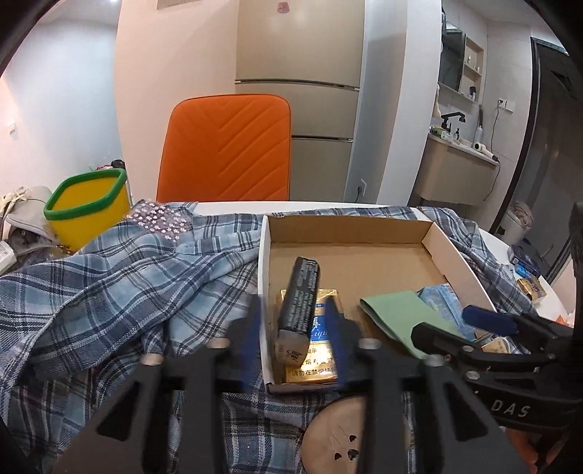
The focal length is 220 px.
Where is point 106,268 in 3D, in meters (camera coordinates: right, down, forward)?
(-0.198, 0.027, 0.179)

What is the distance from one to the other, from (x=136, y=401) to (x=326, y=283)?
0.206 m

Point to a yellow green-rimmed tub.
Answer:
[87,208]

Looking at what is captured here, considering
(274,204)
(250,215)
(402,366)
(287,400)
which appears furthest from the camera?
(274,204)

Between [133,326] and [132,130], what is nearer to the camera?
[133,326]

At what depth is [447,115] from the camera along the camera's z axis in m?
1.163

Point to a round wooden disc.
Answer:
[339, 434]

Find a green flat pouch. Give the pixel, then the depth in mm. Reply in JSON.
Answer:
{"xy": [400, 313], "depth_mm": 188}

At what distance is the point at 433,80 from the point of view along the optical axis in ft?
2.486

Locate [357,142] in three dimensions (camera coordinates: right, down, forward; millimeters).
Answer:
(457, -690, 1375)

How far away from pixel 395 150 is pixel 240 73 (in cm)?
84.9

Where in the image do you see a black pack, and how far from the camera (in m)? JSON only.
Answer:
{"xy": [298, 302], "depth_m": 0.131}

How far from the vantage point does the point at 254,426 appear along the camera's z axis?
0.398ft

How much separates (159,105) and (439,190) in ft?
6.256

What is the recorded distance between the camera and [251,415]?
4.95 inches

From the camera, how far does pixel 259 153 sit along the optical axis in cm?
48.6

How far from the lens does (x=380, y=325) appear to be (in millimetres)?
182

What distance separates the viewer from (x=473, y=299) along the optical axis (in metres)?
0.190

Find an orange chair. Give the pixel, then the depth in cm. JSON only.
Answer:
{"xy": [226, 146], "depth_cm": 49.6}

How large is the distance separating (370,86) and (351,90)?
1.674 feet

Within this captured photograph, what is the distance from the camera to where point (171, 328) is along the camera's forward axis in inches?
6.58

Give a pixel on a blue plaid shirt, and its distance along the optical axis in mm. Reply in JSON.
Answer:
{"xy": [127, 277], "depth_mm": 171}

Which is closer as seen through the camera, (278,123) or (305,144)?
(278,123)
